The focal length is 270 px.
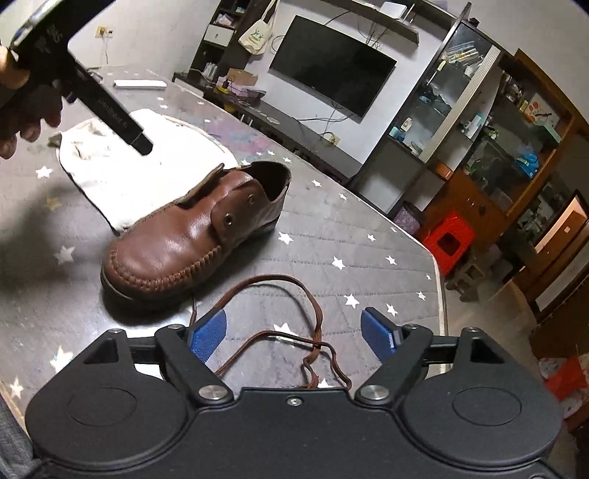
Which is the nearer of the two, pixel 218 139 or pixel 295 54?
pixel 218 139

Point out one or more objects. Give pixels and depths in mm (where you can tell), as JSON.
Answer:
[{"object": "counter", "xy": [350, 228], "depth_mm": 489}, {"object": "shoe", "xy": [191, 236], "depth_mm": 223}, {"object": "lace", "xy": [298, 340]}]

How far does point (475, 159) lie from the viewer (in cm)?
192.2

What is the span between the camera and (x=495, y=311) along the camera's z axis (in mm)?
2240

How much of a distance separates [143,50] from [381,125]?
2128mm

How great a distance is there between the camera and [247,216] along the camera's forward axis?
0.841 feet

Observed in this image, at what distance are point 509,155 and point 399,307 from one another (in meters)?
2.354

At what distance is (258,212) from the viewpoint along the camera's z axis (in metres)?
0.273

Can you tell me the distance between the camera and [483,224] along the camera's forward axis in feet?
6.311

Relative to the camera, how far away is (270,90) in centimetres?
233.1

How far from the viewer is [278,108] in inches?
94.24

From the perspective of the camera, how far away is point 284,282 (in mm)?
315

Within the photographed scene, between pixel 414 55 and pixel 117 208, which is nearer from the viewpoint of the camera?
pixel 117 208

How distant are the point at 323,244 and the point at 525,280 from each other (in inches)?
185.46

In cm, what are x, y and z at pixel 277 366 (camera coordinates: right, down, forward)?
(-1.5, 11.0, 23.1)

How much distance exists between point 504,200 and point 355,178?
138.1 cm

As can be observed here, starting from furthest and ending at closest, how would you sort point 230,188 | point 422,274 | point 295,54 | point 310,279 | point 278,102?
point 278,102 → point 295,54 → point 422,274 → point 310,279 → point 230,188

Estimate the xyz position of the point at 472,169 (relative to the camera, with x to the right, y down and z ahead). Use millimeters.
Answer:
(1562, -663, 1974)
